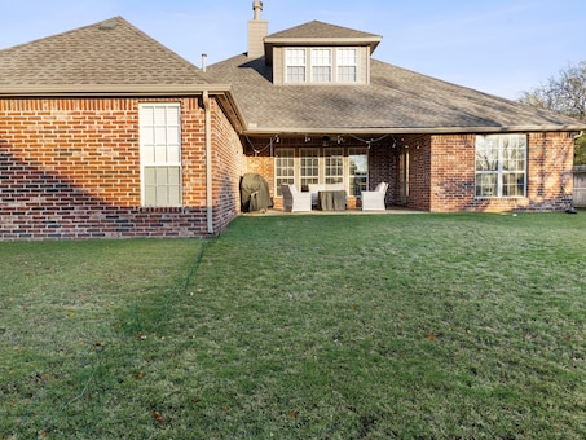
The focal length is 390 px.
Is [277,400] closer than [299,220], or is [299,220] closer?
[277,400]

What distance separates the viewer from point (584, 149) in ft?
65.9

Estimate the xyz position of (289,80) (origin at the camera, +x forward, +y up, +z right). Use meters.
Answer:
(14.40, 5.18, -0.17)

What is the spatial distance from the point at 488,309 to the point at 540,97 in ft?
106

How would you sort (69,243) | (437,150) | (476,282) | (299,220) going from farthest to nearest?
1. (437,150)
2. (299,220)
3. (69,243)
4. (476,282)

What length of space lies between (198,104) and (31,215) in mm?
3679

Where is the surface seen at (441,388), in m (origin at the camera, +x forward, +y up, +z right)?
(2.19, -0.89, 0.79)

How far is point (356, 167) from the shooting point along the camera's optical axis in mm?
14474

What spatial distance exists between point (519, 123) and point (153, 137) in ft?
34.3

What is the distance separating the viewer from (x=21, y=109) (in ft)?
22.0

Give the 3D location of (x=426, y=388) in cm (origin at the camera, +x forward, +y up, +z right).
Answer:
(219, -90, 70)

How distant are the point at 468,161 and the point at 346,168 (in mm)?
4082

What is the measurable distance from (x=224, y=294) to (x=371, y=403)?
205 cm

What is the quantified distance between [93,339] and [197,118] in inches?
198

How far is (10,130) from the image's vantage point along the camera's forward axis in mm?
6729

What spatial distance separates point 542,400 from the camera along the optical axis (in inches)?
82.6

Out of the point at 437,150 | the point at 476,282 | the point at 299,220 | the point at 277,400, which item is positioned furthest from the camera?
the point at 437,150

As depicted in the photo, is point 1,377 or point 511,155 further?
point 511,155

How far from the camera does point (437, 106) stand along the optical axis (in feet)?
41.8

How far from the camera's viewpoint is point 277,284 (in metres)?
4.11

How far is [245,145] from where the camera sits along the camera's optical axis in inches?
532

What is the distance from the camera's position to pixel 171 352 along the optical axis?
2.59 m

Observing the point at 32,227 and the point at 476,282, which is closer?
the point at 476,282
